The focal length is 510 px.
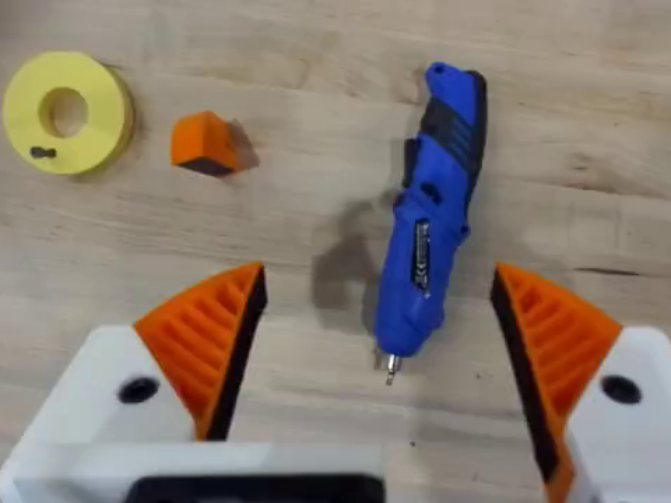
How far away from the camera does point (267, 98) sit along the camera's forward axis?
38.7 centimetres

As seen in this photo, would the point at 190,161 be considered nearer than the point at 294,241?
Yes

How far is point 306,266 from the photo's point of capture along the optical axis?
39.2 cm

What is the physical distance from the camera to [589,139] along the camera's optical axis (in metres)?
0.373

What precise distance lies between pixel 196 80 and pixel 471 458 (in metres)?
0.358

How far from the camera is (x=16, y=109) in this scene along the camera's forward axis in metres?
0.384

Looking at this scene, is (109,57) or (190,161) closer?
(190,161)

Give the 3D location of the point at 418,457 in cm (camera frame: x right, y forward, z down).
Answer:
(6.5, 39.5, 16.0)

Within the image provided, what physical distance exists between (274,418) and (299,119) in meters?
0.231

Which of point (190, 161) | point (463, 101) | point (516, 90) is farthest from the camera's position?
point (516, 90)

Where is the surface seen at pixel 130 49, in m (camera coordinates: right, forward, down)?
(-0.154, 0.392, -0.152)

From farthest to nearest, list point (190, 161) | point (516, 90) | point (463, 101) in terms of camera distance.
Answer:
point (516, 90) > point (463, 101) > point (190, 161)

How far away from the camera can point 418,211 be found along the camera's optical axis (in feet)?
1.129

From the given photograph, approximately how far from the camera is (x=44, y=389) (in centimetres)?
41.3

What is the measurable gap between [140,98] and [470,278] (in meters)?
0.285

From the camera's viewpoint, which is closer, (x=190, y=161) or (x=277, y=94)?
(x=190, y=161)

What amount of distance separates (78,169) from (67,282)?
0.089 metres

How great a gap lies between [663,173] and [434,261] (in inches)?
7.62

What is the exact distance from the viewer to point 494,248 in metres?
0.382

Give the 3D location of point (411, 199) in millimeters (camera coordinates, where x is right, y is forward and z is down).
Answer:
(52, 347, -36)

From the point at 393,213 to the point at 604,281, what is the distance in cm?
17.3

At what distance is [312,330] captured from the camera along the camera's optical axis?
0.395 meters

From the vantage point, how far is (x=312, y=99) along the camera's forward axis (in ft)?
1.263
